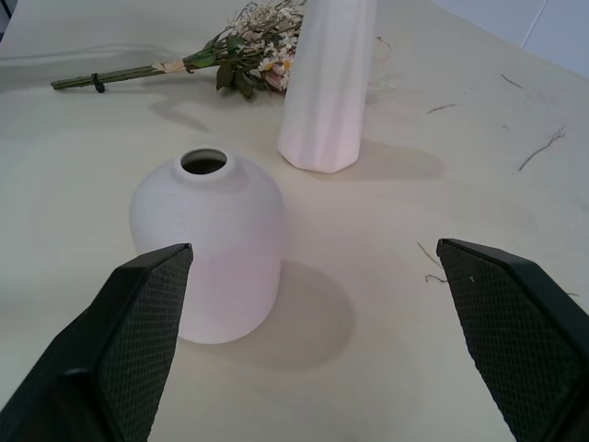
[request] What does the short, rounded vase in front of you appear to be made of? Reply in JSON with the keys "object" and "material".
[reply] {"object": "short rounded vase", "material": "ceramic, by the look of it"}
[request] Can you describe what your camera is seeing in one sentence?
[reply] Between my two dark gripper fingers is a short, rounded pale vase on a light surface, with a taller pale vase and a bunch of flowers lying behind it.
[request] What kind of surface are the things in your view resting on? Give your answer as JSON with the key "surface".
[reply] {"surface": "a smooth, light-coloured tabletop with a few thin dry bits scattered on it"}
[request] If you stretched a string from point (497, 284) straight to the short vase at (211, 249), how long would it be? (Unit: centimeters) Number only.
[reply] 11
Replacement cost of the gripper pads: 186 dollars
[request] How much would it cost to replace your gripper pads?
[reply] 186 dollars
